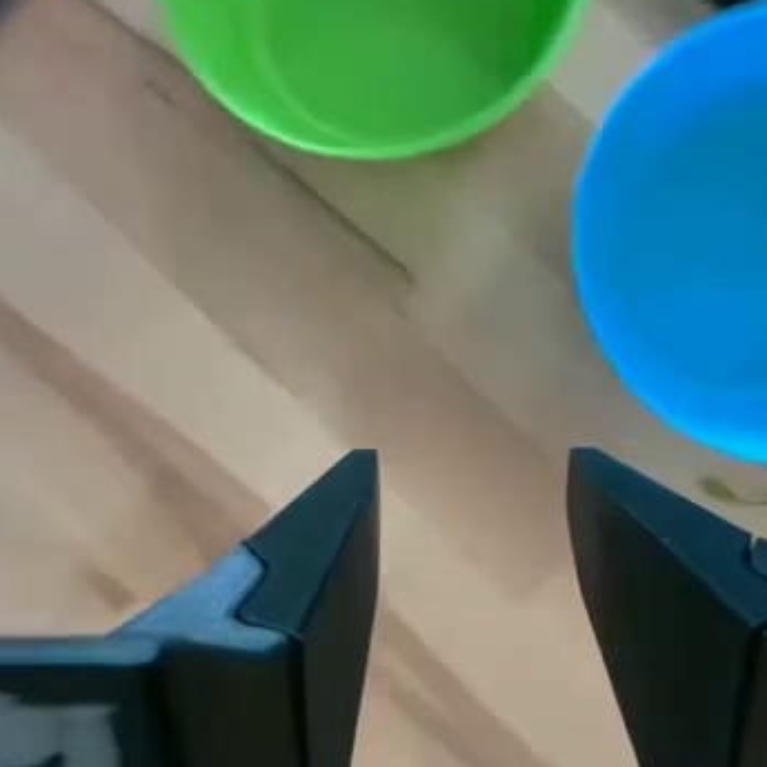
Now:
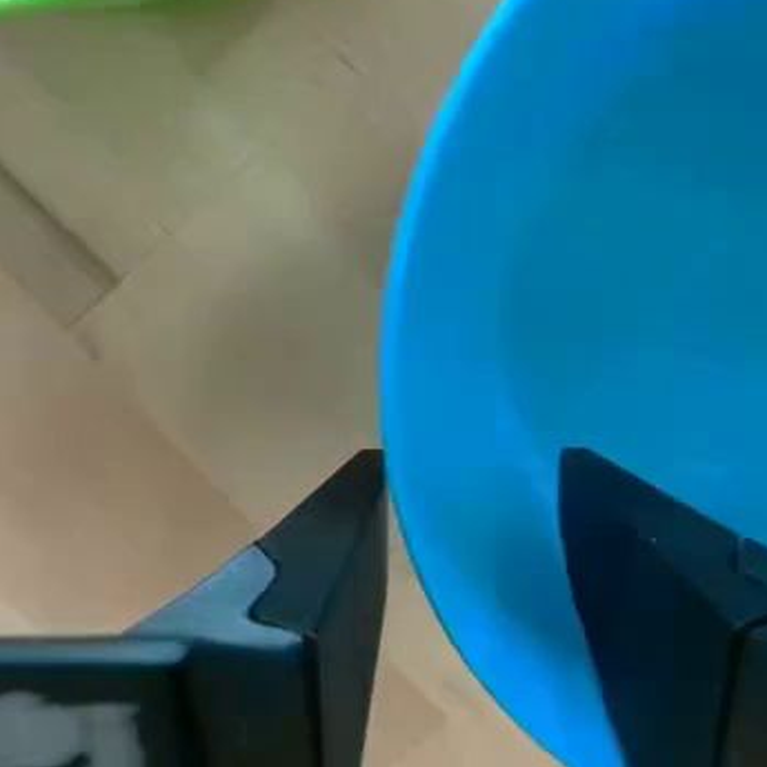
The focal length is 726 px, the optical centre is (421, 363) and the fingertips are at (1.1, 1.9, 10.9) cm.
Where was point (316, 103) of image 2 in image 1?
[512, 191]
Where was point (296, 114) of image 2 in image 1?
[503, 197]
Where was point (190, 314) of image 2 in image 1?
[457, 300]
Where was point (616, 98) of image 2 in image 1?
[662, 165]
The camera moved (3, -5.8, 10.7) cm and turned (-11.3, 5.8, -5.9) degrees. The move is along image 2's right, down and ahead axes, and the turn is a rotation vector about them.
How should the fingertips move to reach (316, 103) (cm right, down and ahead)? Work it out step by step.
Same point in image 1: (512, 191)
Lens distortion: small
Corrected for the turn = (512, 191) rotated by (11.3, -5.8, 5.9) degrees = (467, 40)
Parallax in x = 467 - 316 = 151 px
Pixels from centre = 467 - 421 = 46 px
Depth = (focal length * move right - pixels from centre * move ahead) / parallax = (726 * 3 - 46 * 10.7) / 151 = (2178 - 492.2) / 151 = 1685.8 / 151 = 11.2 cm
Right of the camera = (x - centre x) * depth / focal length = (316 - 421) * 11.2 / 726 = -1.6 cm
Down from the camera = (y - centre y) * depth / focal length = (103 - 363) * 11.2 / 726 = -4.0 cm
From the fingertips = (right, down, depth) - fingertips = (-1.6, -4.0, 11.2) - (1.1, 1.9, 10.9) = (-2.7, -5.9, 0.3) cm
Would closing now pinch that exact spot? no
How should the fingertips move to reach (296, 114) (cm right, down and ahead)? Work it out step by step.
Same point in image 1: (503, 197)
Lens distortion: small
Corrected for the turn = (503, 197) rotated by (11.3, -5.8, 5.9) degrees = (457, 46)
Parallax in x = 457 - 296 = 161 px
Pixels from centre = 457 - 421 = 36 px
Depth = (focal length * move right - pixels from centre * move ahead) / parallax = (726 * 3 - 36 * 10.7) / 161 = (2178 - 385.2) / 161 = 1792.8 / 161 = 11.1 cm
Right of the camera = (x - centre x) * depth / focal length = (296 - 421) * 11.1 / 726 = -1.9 cm
Down from the camera = (y - centre y) * depth / focal length = (114 - 363) * 11.1 / 726 = -3.8 cm
From the fingertips = (right, down, depth) - fingertips = (-1.9, -3.8, 11.1) - (1.1, 1.9, 10.9) = (-3.0, -5.7, 0.2) cm
Would closing now pinch that exact spot? no
